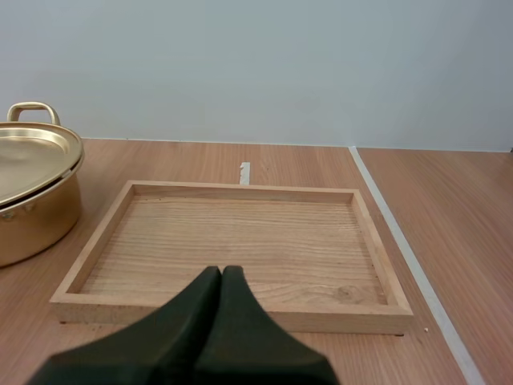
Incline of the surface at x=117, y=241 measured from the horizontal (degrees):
1
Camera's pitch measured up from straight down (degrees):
55
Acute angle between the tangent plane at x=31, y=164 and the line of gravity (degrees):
78
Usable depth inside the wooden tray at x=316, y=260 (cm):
1.6
